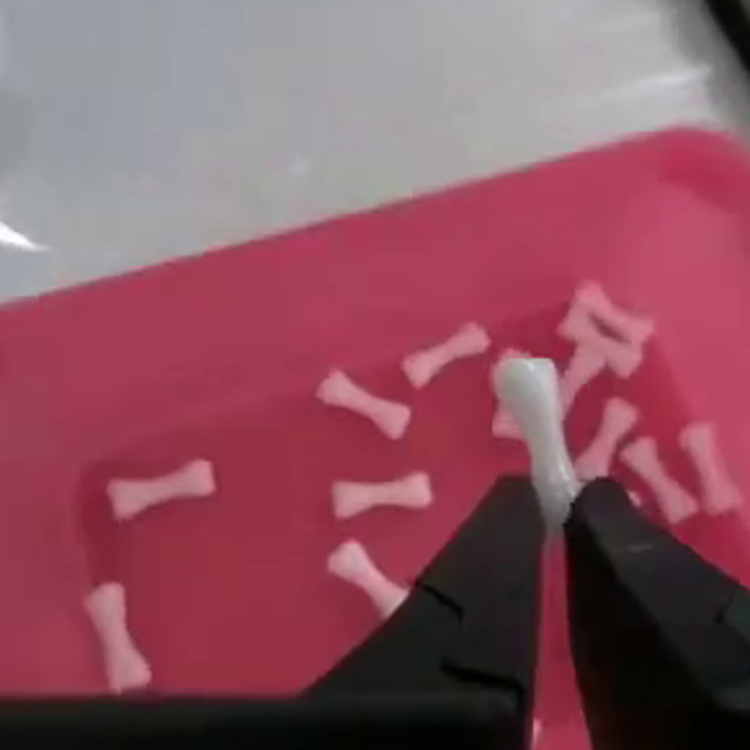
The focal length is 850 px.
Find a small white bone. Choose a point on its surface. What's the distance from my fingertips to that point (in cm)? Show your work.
Where the fingertips would meet: at (570, 528), depth: about 10.9 cm
Small white bone: at (186, 483), depth: about 21.2 cm
Forward = object depth - fingertip depth = 21.2 - 10.9 = 10.3 cm
Right of the fingertips: about -8.7 cm
Down from the fingertips: about 0.6 cm
Straight-line distance = sqrt(forward^2 + right^2 + down^2) = sqrt(10.3^2 + (-8.7)^2 + 0.6^2) = 13.5 cm
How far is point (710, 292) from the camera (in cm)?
21.9
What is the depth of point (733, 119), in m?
0.281
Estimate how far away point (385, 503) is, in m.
0.216
